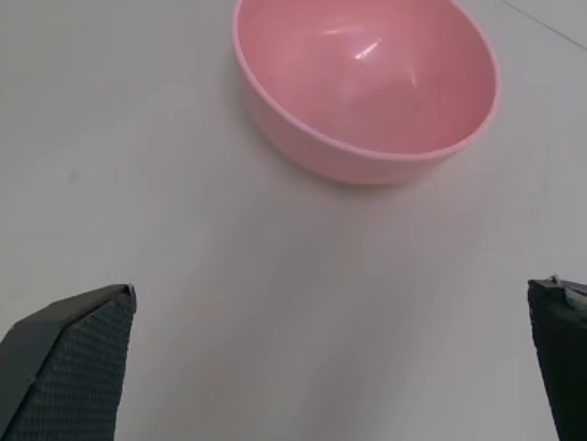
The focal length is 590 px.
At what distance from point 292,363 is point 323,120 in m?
0.13

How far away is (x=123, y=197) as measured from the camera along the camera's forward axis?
269mm

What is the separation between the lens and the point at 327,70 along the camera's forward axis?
0.33m

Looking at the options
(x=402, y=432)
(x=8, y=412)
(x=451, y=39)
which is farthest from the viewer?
(x=451, y=39)

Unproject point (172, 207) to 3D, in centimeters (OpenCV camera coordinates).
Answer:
(-5.7, -0.6, 27.2)

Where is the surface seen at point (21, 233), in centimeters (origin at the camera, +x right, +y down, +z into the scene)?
(-11.8, 0.5, 25.0)

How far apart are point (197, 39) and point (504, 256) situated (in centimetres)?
20.3

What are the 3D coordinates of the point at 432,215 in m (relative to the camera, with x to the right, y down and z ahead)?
(0.072, -0.003, 0.303)

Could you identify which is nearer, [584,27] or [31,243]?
[31,243]

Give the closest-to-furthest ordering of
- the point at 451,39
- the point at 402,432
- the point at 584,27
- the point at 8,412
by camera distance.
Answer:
the point at 8,412 < the point at 402,432 < the point at 451,39 < the point at 584,27

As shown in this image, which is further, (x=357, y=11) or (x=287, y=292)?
(x=357, y=11)

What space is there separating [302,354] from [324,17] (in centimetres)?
19.2

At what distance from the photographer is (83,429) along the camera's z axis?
76mm

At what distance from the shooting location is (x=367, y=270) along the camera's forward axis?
0.917 feet

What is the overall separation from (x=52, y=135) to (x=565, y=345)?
9.93 inches

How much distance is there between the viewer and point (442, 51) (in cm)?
32.6

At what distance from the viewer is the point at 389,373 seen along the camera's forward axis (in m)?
0.26

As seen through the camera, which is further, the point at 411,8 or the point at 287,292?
the point at 411,8

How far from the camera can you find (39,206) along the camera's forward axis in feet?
0.84

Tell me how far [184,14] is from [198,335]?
190 millimetres

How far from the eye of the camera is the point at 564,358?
8.8 centimetres

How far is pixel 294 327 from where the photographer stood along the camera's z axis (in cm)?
25.7

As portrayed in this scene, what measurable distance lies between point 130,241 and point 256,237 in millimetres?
57
